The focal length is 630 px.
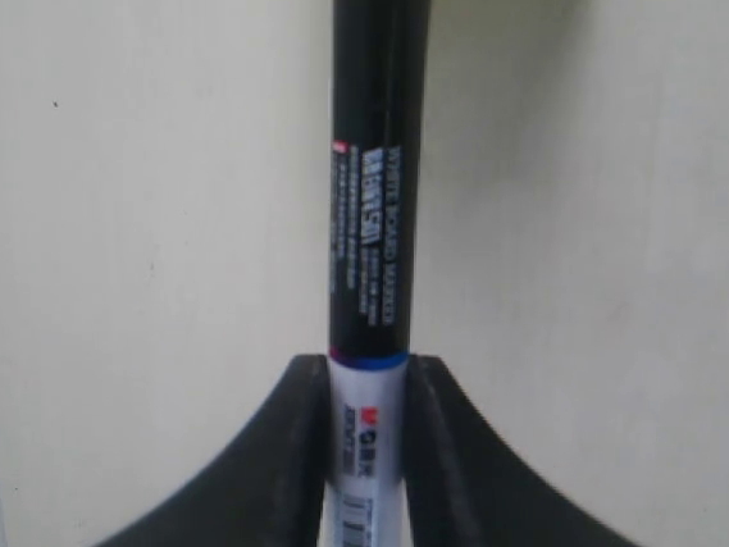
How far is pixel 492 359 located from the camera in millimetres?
166

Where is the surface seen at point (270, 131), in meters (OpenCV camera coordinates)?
(-0.028, -0.042, 0.184)

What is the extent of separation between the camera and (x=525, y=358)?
0.161m

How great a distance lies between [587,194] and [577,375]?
1.76 inches

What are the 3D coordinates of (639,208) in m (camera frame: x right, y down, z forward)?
(0.061, -0.014, 0.139)

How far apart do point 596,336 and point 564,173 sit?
0.129 ft

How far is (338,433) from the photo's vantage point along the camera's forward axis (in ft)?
0.351

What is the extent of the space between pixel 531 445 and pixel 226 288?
0.106 metres

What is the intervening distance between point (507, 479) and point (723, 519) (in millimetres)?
98

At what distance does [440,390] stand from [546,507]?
31 millimetres

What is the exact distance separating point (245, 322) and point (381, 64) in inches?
5.40

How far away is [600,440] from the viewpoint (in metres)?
0.157

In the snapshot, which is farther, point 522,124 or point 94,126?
point 94,126

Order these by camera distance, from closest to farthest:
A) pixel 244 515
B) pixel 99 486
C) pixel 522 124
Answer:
pixel 244 515, pixel 522 124, pixel 99 486

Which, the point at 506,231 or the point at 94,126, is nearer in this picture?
the point at 506,231

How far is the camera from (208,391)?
0.225 m

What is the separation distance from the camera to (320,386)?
10.2 cm

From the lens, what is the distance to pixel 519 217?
15.3cm

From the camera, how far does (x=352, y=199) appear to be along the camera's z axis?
0.093m

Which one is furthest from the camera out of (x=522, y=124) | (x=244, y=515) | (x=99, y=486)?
(x=99, y=486)

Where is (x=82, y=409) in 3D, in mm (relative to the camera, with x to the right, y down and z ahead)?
(-116, 55, 265)

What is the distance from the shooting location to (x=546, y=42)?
140mm
